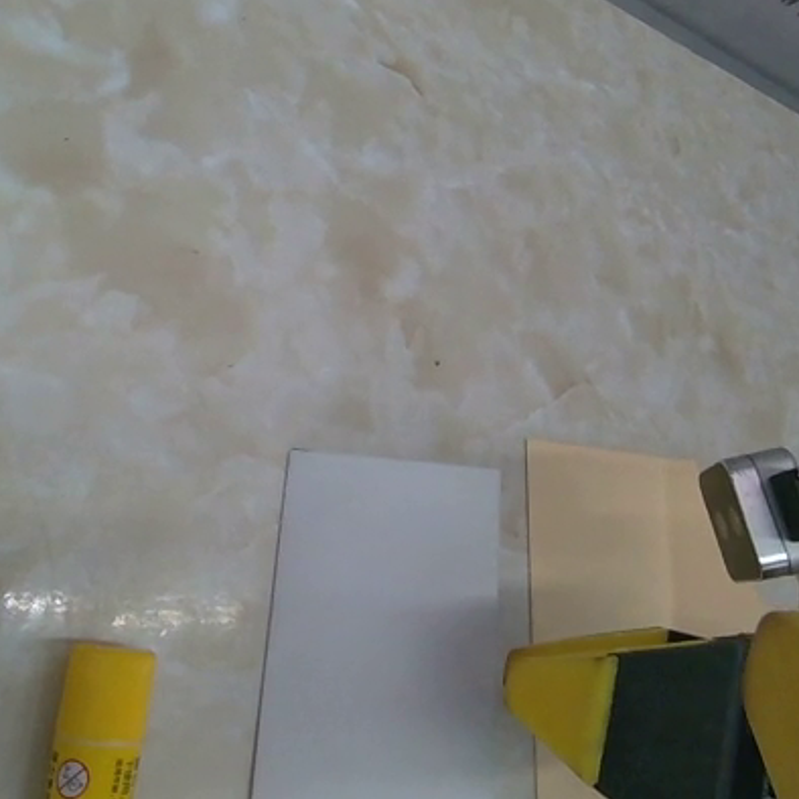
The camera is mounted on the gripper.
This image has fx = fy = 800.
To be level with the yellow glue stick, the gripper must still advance 97 mm.
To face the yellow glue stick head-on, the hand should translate 69 mm to the left and 114 mm down.
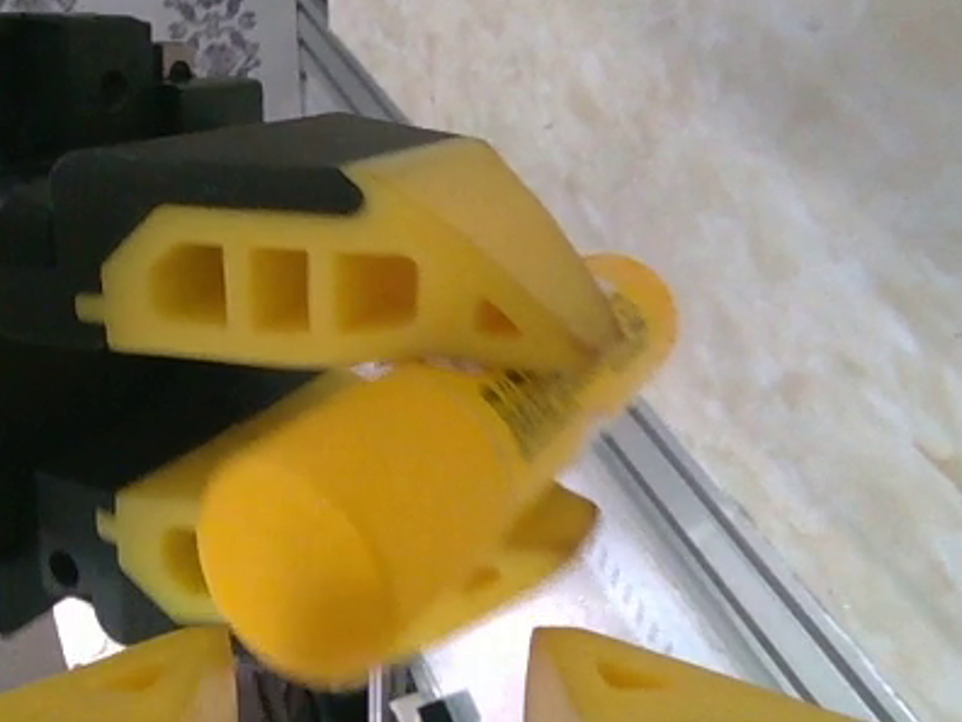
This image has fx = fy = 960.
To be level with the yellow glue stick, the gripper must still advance 5 mm.
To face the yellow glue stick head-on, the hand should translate 4 mm to the left and 14 mm up.
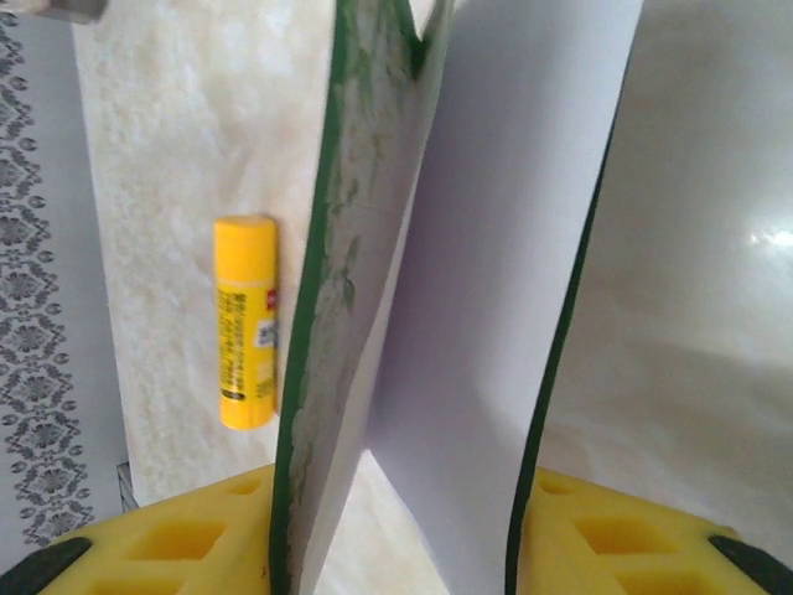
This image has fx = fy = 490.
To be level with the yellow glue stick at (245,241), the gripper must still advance 123 mm.
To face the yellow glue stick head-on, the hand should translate 62 mm to the left and 8 mm up.
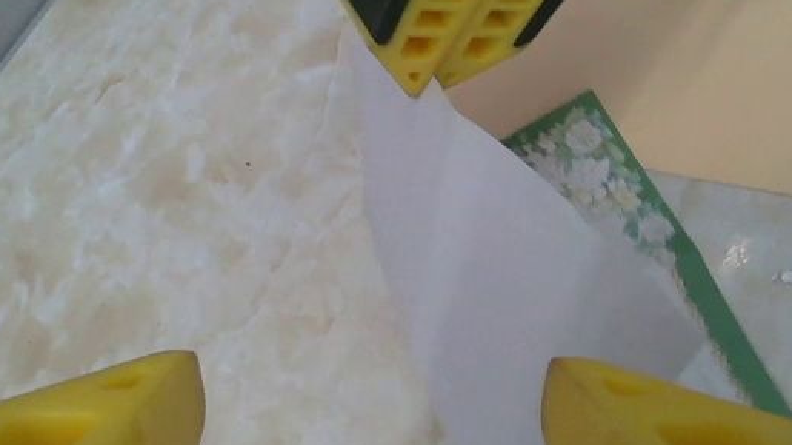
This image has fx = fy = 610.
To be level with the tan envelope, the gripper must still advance 209 mm.
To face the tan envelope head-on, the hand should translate 158 mm to the right and 7 mm up.
